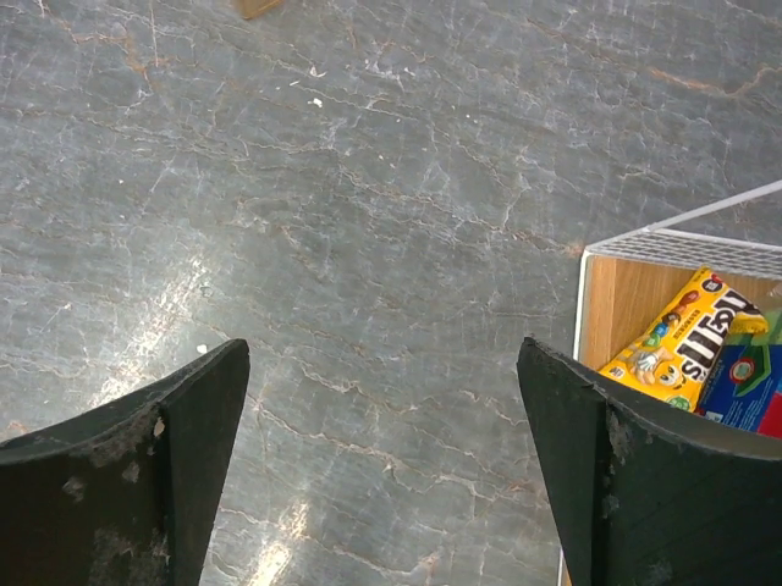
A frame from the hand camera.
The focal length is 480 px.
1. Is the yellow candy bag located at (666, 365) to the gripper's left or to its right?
right
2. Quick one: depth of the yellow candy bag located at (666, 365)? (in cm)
32.9 centimetres
